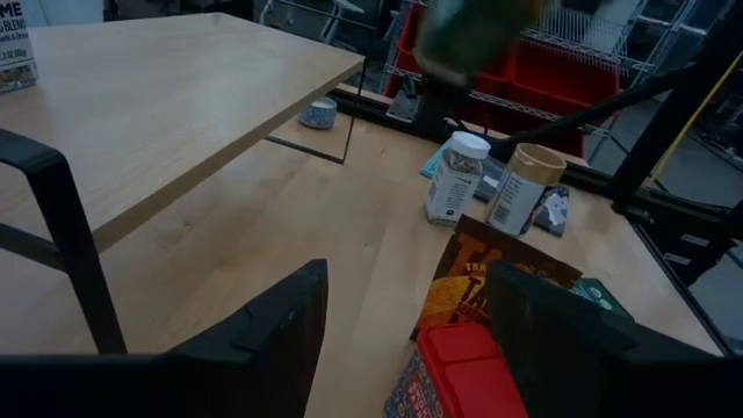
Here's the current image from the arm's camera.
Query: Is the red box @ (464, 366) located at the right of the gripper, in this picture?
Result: yes
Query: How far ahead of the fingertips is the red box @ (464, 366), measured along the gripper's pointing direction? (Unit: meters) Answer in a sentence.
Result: Only counting the approach direction, the red box @ (464, 366) is forward of the fingertip plane by 0.065 m.
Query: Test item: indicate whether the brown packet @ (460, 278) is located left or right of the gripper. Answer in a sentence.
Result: To line up with the brown packet @ (460, 278), the gripper must shift right.
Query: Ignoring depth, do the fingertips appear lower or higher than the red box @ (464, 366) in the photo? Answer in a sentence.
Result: In the photo, the fingertips appear higher than the red box @ (464, 366).
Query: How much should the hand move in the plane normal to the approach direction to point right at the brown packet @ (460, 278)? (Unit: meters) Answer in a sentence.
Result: It's 0.049 m right and 0.076 m down in the gripper's frame.
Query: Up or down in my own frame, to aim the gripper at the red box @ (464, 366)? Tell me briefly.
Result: Move the gripper down.
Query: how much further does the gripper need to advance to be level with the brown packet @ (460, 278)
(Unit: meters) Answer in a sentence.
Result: To be level with the brown packet @ (460, 278), the gripper must still advance 0.132 m.
